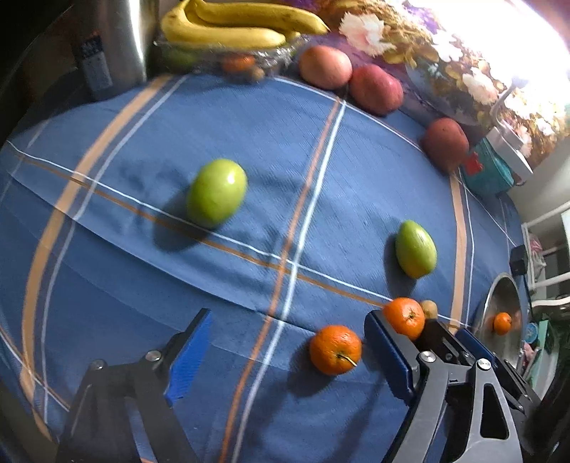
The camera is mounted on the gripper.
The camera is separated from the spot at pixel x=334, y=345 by 5.2in.
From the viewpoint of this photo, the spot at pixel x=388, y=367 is 3.1in away.
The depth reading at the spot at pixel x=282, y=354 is 5.7in.
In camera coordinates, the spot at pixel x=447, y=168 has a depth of 9.6in.
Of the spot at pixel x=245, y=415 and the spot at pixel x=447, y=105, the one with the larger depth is the spot at pixel x=447, y=105.
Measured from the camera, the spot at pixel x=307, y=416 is 5.3in away.
